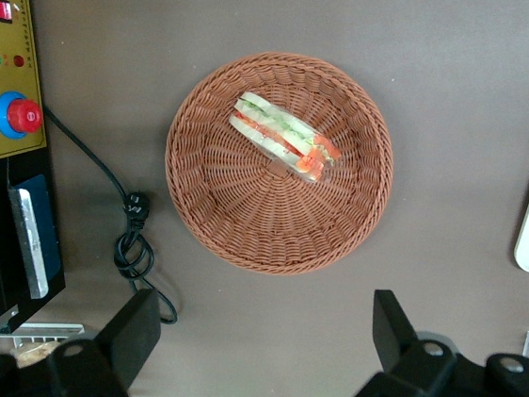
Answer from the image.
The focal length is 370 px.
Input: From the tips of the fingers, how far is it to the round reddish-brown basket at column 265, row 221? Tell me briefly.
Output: Roughly 37.2 cm.
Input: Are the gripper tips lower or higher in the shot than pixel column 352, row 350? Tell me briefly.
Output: In the shot, the gripper tips appear higher than pixel column 352, row 350.
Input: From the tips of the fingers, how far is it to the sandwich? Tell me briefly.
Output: Roughly 26.3 cm.
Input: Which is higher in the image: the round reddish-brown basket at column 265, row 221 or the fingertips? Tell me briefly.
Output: The round reddish-brown basket at column 265, row 221 is higher in the image.
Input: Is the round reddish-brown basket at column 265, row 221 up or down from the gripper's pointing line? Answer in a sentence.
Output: Move down.
